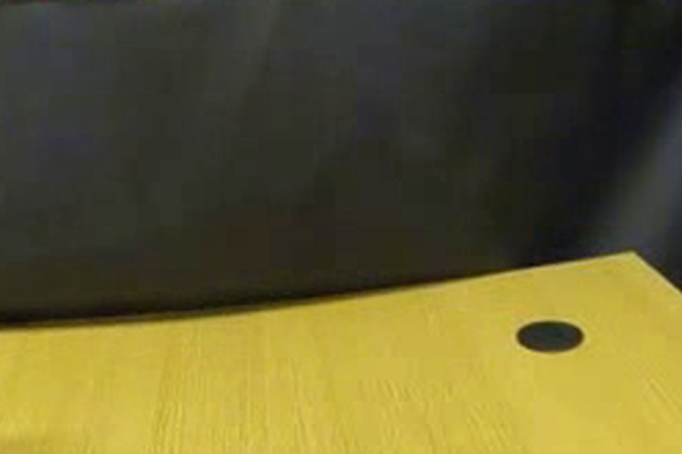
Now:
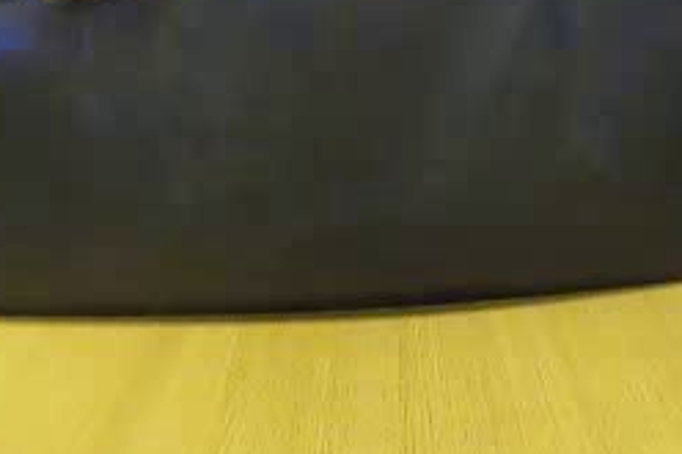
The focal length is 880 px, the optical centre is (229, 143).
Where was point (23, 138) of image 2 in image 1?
out of view
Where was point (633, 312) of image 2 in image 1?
[396, 310]
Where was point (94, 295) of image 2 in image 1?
out of view
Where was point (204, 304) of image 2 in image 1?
out of view
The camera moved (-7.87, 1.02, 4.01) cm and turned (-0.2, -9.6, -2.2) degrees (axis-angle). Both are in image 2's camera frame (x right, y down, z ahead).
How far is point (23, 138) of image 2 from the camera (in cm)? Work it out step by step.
In image 1: out of view, so can't triangulate
Depth ≈ 74.0 cm
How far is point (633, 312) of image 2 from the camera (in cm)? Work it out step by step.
In image 1: (396, 310)
Lens distortion: too large to triangulate
Depth ≈ 68.0 cm
